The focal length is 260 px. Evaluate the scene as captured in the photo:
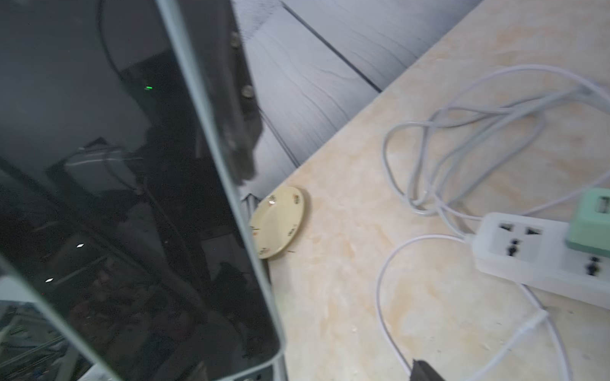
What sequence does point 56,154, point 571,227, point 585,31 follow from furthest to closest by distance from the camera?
point 585,31 > point 571,227 > point 56,154

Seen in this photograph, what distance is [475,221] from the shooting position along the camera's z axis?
0.280 metres

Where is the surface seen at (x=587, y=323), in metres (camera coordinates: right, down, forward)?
(0.223, 0.097, 0.189)

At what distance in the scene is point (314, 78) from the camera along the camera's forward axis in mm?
601

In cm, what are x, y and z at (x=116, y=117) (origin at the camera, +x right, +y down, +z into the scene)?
(-5.6, -2.0, 7.9)

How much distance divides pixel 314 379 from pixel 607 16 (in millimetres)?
536

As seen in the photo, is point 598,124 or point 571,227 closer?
point 571,227

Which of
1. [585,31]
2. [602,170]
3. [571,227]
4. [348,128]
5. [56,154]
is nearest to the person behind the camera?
[56,154]

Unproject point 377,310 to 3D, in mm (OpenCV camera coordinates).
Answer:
(86, 134, 293)

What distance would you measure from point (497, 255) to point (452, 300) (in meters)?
0.062

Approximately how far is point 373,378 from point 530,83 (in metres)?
0.384

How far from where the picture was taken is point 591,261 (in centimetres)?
18.4

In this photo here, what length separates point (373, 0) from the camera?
577 mm

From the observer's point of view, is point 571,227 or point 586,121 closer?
point 571,227

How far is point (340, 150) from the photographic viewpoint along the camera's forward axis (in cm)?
49.8

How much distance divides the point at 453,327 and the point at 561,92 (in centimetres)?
27.3

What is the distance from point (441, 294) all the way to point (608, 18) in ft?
1.191

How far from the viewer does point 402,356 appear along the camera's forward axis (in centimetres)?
25.3

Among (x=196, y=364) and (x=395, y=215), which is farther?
(x=395, y=215)

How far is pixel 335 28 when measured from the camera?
1.962 ft

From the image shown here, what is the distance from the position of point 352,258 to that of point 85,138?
1.055ft

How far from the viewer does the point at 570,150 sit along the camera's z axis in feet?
0.849

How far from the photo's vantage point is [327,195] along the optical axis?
45.5cm
